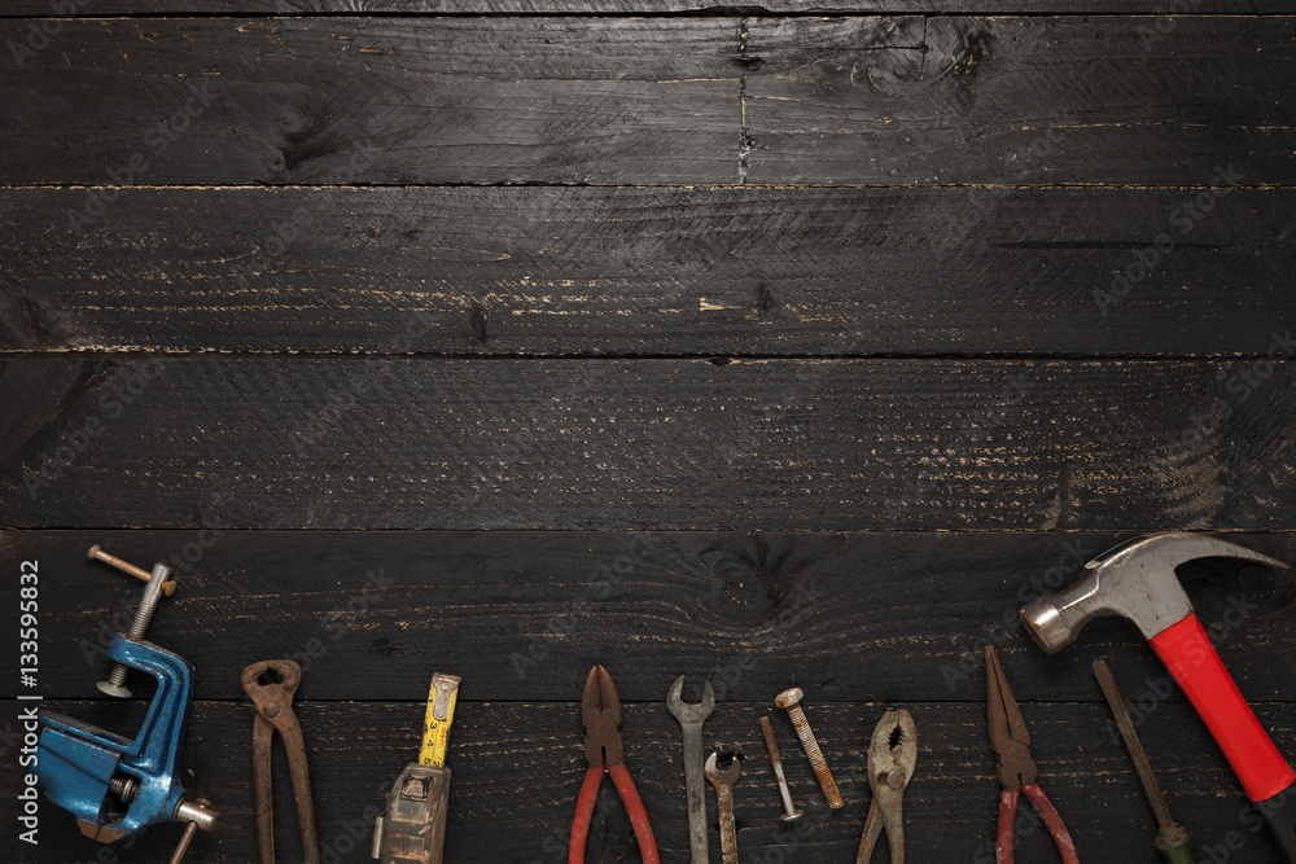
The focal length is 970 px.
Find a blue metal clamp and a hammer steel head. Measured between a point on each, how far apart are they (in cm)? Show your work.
Blue metal clamp: at (117, 761), depth ≈ 48.2 cm
Hammer steel head: at (1128, 587), depth ≈ 48.8 cm
Gap in the image plane ≈ 51.1 cm
Depth gap = 48.8 − 48.2 = 0.6 cm
Straight-line distance = √(gap in the image plane² + depth gap²) = √(51.1² + 0.6²) = 51.1 cm
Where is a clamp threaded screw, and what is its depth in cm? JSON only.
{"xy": [140, 614], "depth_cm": 49.5}
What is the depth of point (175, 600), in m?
0.512
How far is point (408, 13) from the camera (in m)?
0.515
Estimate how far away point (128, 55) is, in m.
0.521
